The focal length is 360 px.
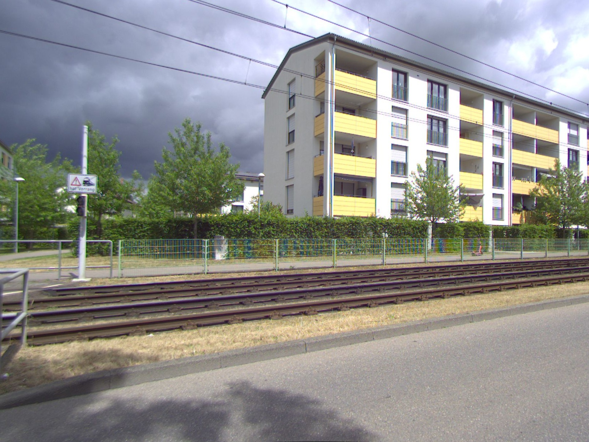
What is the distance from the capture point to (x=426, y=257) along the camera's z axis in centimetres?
1662

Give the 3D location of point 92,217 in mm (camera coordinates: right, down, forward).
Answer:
(-9842, -137, 18479)

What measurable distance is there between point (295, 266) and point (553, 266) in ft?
33.3

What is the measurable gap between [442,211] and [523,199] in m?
17.7

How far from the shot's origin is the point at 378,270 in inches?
532

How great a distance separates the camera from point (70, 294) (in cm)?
899

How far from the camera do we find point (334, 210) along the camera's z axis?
24.2 metres

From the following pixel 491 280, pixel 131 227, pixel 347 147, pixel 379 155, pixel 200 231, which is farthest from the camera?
pixel 347 147

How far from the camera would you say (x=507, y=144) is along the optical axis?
32.4m

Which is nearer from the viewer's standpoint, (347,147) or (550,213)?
(347,147)

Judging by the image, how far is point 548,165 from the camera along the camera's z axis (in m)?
35.4

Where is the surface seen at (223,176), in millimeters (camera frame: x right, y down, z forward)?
(-3195, -1933, 16680)

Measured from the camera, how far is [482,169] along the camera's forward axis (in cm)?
3078

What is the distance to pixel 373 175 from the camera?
25677mm

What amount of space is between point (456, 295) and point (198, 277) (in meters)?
7.51

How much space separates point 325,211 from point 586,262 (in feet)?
46.8

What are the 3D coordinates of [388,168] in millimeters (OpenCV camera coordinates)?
(6889, -3701, 26117)

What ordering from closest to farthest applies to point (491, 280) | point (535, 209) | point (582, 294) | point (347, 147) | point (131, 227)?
point (582, 294) → point (491, 280) → point (131, 227) → point (347, 147) → point (535, 209)

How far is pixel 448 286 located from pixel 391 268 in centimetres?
501

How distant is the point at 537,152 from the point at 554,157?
2.72 m

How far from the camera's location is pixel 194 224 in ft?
57.9

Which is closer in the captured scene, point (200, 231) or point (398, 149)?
point (200, 231)

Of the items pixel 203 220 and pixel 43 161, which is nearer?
pixel 203 220
